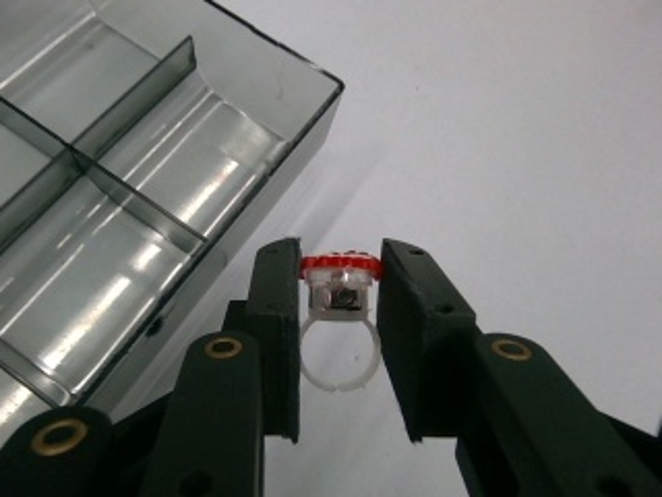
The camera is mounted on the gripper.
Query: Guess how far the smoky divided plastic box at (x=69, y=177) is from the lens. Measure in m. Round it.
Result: Somewhere near 0.15 m.
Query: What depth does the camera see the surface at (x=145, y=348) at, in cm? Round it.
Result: It's roughly 11 cm from the lens.
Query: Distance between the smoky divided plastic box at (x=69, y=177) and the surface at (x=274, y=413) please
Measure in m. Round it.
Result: 0.12 m or so.
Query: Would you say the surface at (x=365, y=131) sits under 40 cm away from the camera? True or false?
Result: True.
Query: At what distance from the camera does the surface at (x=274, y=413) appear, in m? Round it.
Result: It's about 0.08 m away.
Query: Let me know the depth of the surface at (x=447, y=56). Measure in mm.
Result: Roughly 216 mm from the viewpoint.
